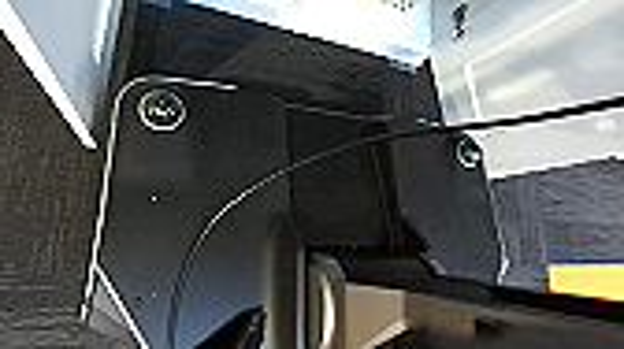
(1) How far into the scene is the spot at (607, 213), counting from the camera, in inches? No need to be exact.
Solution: Roughly 49in.
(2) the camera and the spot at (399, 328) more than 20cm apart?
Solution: Yes.
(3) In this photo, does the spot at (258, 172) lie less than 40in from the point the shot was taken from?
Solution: Yes.
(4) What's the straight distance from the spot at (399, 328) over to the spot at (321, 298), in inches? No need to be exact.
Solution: Roughly 4in.
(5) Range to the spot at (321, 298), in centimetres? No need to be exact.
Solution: Roughly 37cm.
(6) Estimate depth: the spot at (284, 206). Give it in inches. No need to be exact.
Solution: Roughly 18in.
